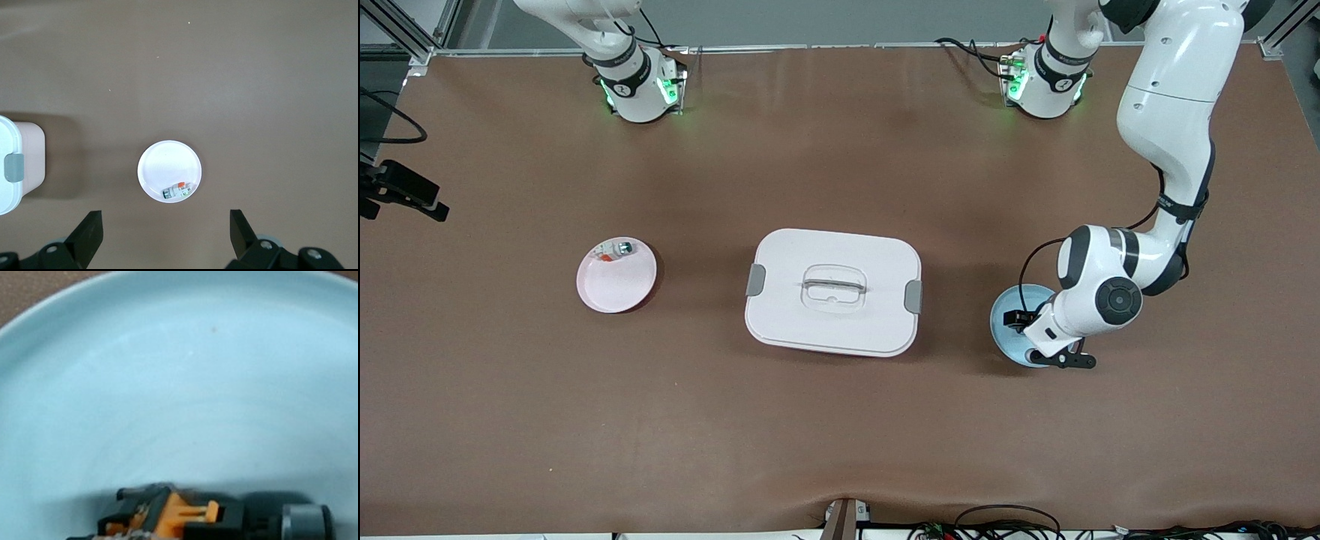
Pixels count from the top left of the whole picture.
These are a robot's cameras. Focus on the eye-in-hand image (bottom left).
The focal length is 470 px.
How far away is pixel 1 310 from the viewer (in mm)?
147

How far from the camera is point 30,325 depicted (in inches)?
5.06

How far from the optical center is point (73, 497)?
15.8cm

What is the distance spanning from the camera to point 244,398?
13.9 cm

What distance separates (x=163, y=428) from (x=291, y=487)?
0.044 meters

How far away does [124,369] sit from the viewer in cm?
14.2

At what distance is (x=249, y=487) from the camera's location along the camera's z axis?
0.148m

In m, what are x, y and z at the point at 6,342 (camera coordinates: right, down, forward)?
(-0.044, -0.017, 0.130)

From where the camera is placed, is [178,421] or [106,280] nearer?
[106,280]

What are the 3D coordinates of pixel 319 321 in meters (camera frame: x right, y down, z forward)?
(0.038, -0.023, 0.125)

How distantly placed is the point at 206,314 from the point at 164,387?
0.084ft

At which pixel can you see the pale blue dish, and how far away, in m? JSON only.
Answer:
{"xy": [232, 333], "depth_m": 0.132}

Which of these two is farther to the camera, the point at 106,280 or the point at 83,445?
the point at 83,445

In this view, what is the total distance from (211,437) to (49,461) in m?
0.051

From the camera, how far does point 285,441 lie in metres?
0.141

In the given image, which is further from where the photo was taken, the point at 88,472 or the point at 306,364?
the point at 88,472

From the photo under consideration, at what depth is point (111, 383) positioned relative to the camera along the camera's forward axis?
14.4 cm

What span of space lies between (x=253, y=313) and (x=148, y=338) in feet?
0.101
